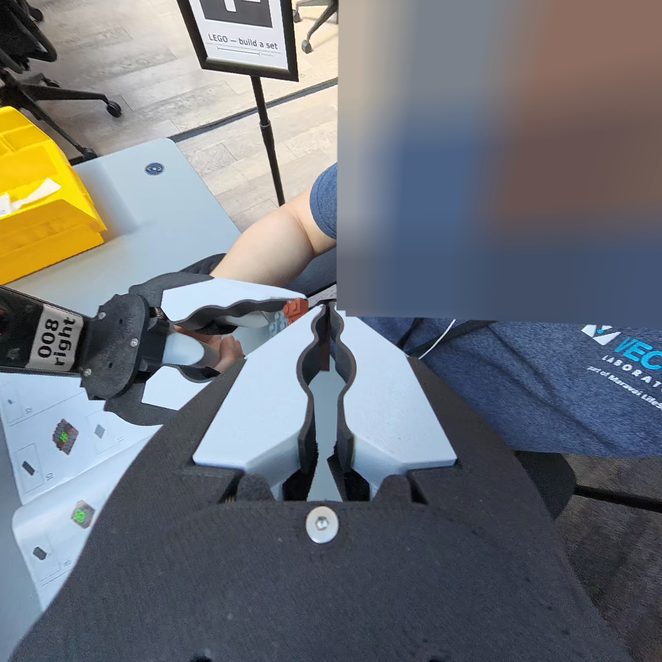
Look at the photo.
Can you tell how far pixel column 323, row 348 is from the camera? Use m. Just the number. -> 0.145
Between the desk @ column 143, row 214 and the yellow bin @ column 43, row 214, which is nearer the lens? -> yellow bin
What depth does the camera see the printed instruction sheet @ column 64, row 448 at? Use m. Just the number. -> 0.356
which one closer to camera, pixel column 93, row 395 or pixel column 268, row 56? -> pixel column 93, row 395
